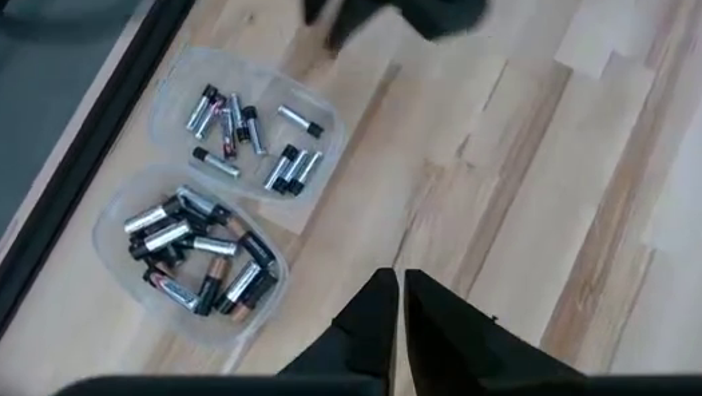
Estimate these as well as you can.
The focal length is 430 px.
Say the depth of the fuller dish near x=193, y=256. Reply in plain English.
39.2 cm or so.
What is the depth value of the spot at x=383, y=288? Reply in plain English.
Approximately 9.3 cm.
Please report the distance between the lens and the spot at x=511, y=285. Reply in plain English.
Somewhere near 38.1 cm.
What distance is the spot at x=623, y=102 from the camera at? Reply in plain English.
It's 42.0 cm away.
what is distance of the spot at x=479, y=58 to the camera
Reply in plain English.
Maybe 43.1 cm.
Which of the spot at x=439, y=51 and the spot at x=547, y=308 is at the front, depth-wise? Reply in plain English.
The spot at x=547, y=308 is closer.
